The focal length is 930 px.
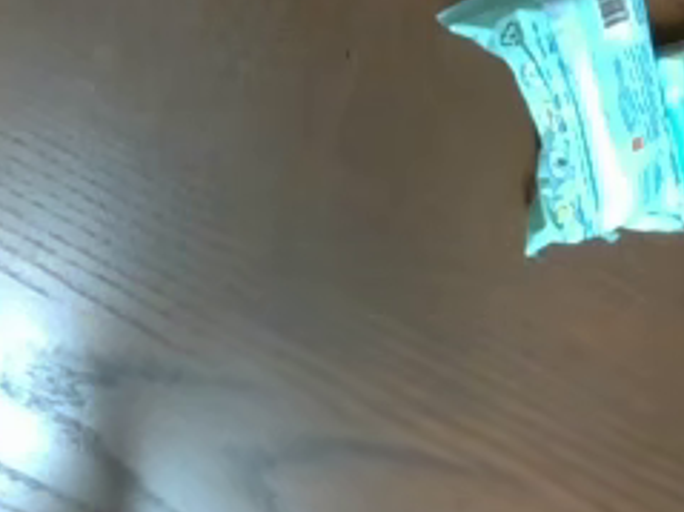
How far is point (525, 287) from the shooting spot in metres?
0.403

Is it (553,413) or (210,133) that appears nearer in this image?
(210,133)

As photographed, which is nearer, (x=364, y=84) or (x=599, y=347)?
(x=364, y=84)

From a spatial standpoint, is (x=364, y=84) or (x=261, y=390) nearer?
(x=364, y=84)

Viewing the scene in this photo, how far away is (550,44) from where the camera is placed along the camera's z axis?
1.119 feet

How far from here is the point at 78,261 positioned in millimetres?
374

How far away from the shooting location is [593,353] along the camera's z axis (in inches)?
16.38

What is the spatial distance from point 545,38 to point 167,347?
195 millimetres

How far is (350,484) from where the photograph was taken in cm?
41.7

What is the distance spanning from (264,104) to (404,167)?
0.206ft

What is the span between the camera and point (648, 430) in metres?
0.431

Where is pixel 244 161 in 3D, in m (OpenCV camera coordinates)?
(-0.038, -0.038, 0.372)

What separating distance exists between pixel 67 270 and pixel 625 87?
0.230 m

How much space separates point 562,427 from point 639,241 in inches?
3.60

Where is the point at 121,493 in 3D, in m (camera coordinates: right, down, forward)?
(-0.092, 0.100, 0.403)

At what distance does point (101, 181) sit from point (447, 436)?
0.185 m

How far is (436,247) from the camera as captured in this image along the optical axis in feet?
1.289

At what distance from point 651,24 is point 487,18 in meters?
0.082

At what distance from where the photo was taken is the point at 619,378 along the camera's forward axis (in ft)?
1.382

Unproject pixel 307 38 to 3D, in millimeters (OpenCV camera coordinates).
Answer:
(-13, -86, 362)

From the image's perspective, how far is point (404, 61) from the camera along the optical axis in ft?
1.213
